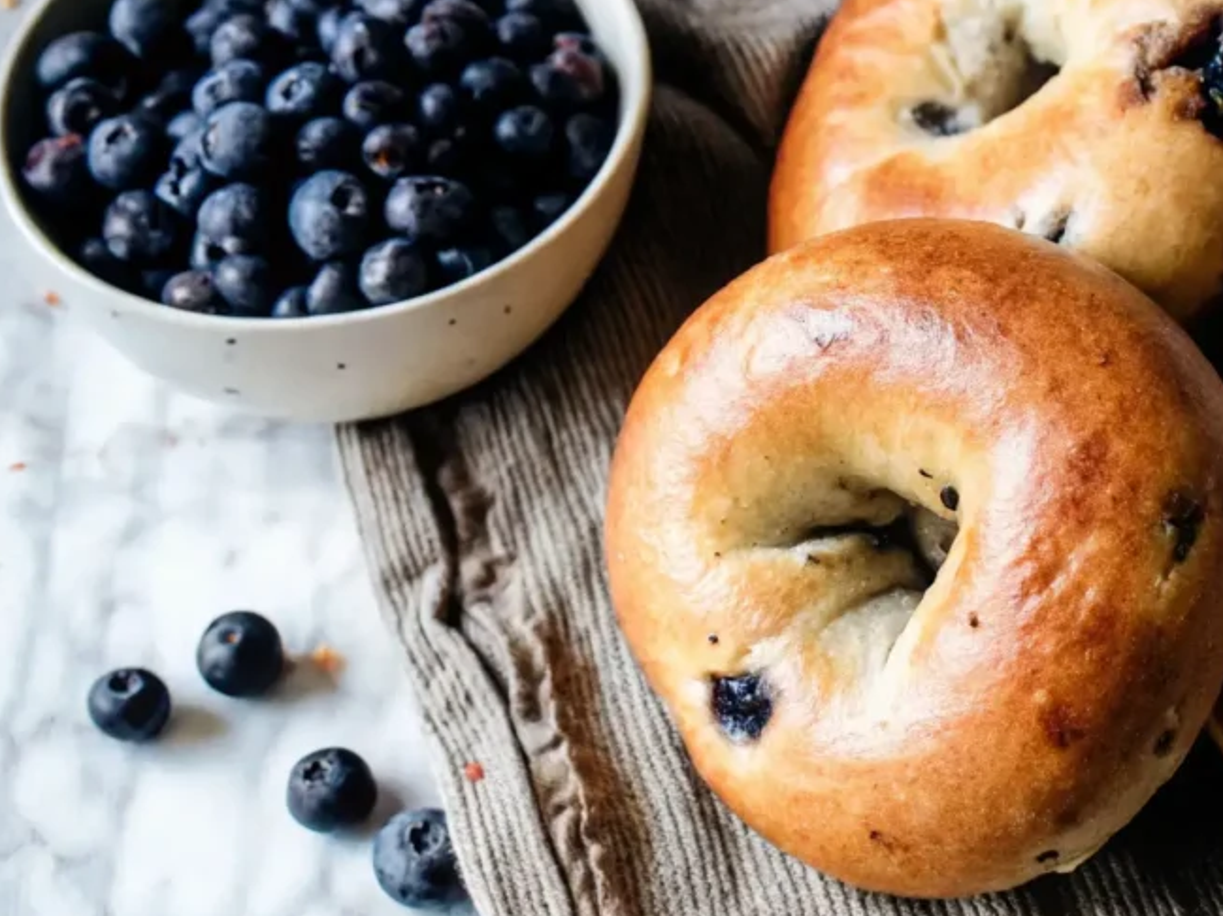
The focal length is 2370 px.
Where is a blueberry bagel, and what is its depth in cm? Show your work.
Position in the image: (929, 551)
Edge pixels: (884, 227), (982, 888)
Size in the image = √((982 − 884)² + (888 − 227)²) = 668 px
Actual size ≈ 10.2 cm
Distance = focal length × actual size ÷ size in the image = 2370 × 10.2 ÷ 668 = 36.2 cm
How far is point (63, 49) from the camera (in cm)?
43.3
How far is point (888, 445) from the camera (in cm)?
37.0
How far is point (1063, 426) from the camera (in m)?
0.35
